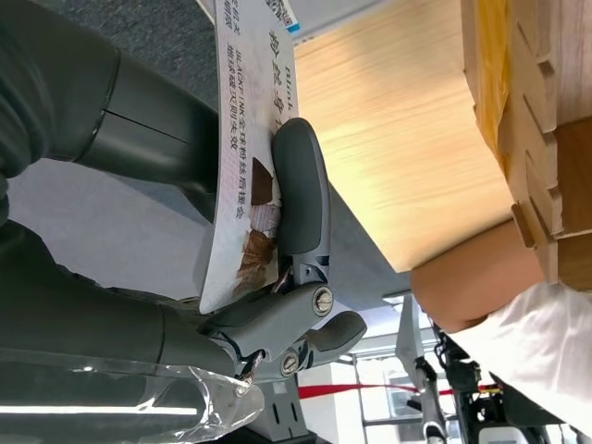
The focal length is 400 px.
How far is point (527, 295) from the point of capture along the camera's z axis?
1.570 ft

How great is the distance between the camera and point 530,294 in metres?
0.477

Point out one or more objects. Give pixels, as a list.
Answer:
- ID card (248, 157)

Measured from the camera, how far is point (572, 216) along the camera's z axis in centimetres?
16.6

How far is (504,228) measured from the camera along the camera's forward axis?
0.465 m
